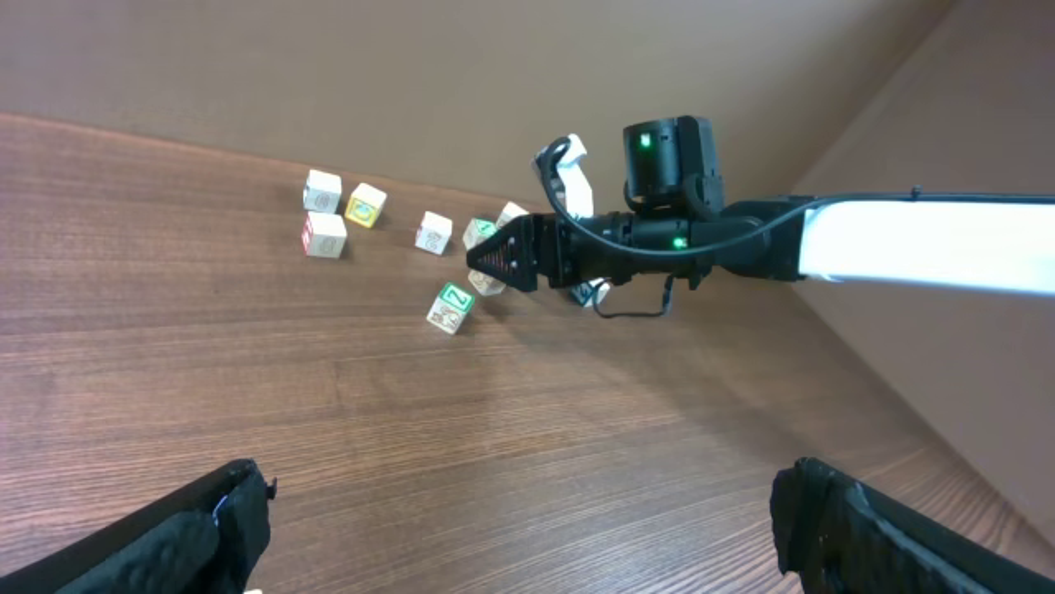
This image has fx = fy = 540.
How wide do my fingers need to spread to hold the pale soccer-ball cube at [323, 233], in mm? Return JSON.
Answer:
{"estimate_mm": 37}
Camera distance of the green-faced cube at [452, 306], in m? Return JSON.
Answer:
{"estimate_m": 0.484}
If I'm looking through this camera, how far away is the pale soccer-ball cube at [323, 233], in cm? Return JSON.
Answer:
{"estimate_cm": 47.4}
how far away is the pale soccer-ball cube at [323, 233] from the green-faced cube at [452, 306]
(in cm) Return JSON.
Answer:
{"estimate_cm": 13.0}
